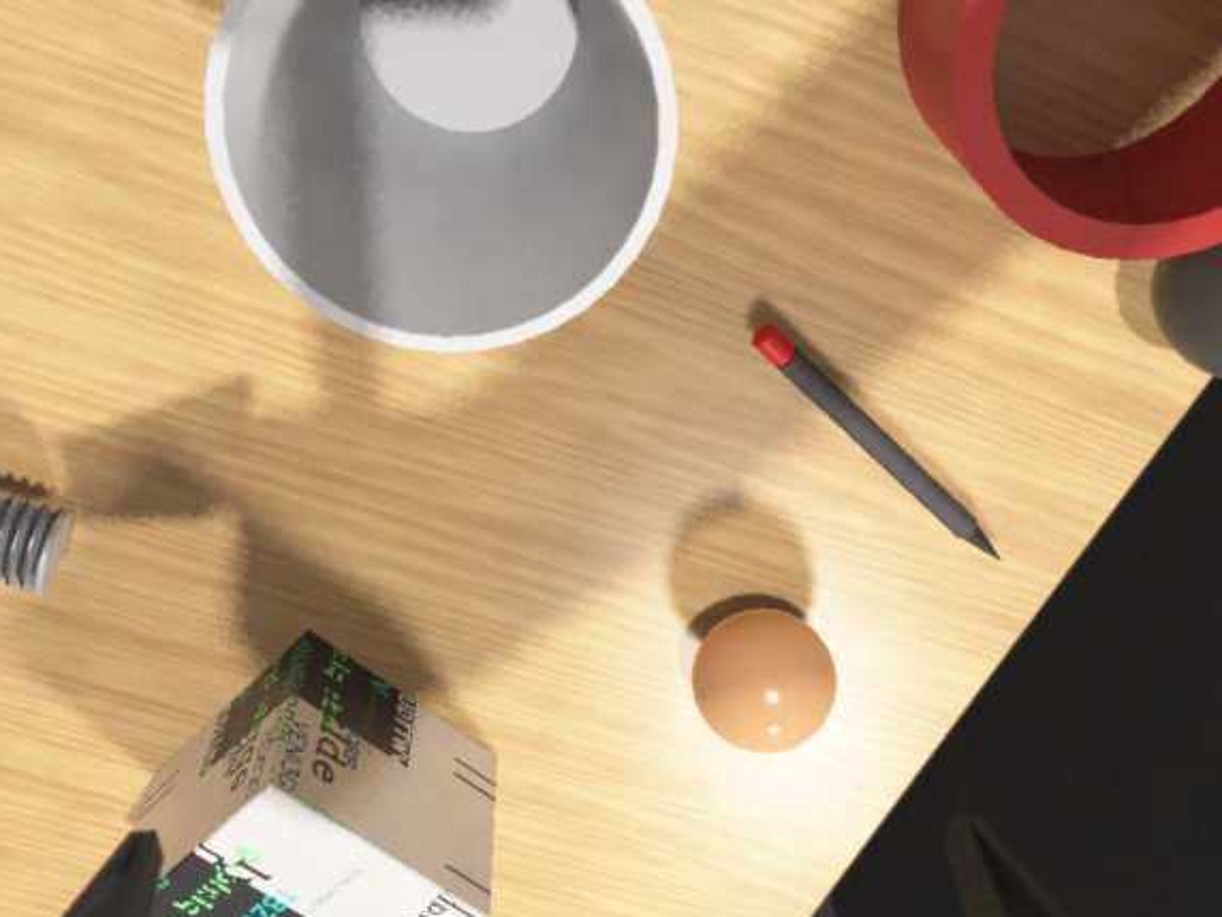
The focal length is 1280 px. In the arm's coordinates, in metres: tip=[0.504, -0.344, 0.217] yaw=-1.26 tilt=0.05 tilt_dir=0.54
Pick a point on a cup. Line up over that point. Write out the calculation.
Cup: pixel (443, 157)
Where the gripper would land: (550, 222)
Gap right in the image ≈ -0.025 m
Gap up in the image ≈ 0.024 m
Image right, in the arm's axes = (cos(yaw), sin(yaw)) = (cos(-1.26), sin(-1.26)) = (0.306, -0.952)
Image up, in the arm's axes = (-sin(yaw), cos(yaw)) = (0.952, 0.306)
Move = gap right · image right + gap up · image up = -0.025 · (0.306, -0.952) + 0.024 · (0.952, 0.306) = (0.015, 0.031) m
Target = tip + move = (0.504, -0.344) + (0.015, 0.031) = (0.519, -0.313) m
Length of the move = √(0.015² + 0.031²) = 0.034 m
Already lined up (within 0.02 m)? 0.034 ≥ 0.02, so no
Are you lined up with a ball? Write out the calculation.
Ball: pixel (763, 680)
Where the gripper would land: (550, 222)
Gap right in the image ≈ 0.058 m
Gap up in the image ≈ -0.120 m
Image right, in the arm's axes = (cos(yaw), sin(yaw)) = (cos(-1.26), sin(-1.26)) = (0.306, -0.952)
Image up, in the arm's axes = (-sin(yaw), cos(yaw)) = (0.952, 0.306)
Move = gap right · image right + gap up · image up = 0.058 · (0.306, -0.952) + (-0.120) · (0.952, 0.306) = (-0.096, -0.092) m
Target = tip + move = (0.504, -0.344) + (-0.096, -0.092) = (0.408, -0.436) m
Length of the move = √((-0.096)² + (-0.092)²) = 0.133 m
Lined up (within 0.02 m)? 0.133 ≥ 0.02, so no
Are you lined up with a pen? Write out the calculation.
Pen: pixel (868, 437)
Where the gripper would land: (550, 222)
Gap right in the image ≈ 0.087 m
Gap up in the image ≈ -0.059 m
Image right, in the arm's axes = (cos(yaw), sin(yaw)) = (cos(-1.26), sin(-1.26)) = (0.306, -0.952)
Image up, in the arm's axes = (-sin(yaw), cos(yaw)) = (0.952, 0.306)
Move = gap right · image right + gap up · image up = 0.087 · (0.306, -0.952) + (-0.059) · (0.952, 0.306) = (-0.030, -0.101) m
Target = tip + move = (0.504, -0.344) + (-0.030, -0.101) = (0.474, -0.445) m
Length of the move = √((-0.030)² + (-0.101)²) = 0.105 m
Lined up (within 0.02 m)? 0.105 ≥ 0.02, so no
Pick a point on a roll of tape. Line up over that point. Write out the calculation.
Roll of tape: pixel (1075, 193)
Where the gripper would land: (550, 222)
Gap right in the image ≈ 0.121 m
Gap up in the image ≈ 0.016 m
Image right, in the arm's axes = (cos(yaw), sin(yaw)) = (cos(-1.26), sin(-1.26)) = (0.306, -0.952)
Image up, in the arm's axes = (-sin(yaw), cos(yaw)) = (0.952, 0.306)
Move = gap right · image right + gap up · image up = 0.121 · (0.306, -0.952) + 0.016 · (0.952, 0.306) = (0.052, -0.110) m
Target = tip + move = (0.504, -0.344) + (0.052, -0.110) = (0.556, -0.454) m
Length of the move = √(0.052² + (-0.110)²) = 0.122 m
Already lined up (within 0.02 m)? 0.122 ≥ 0.02, so no
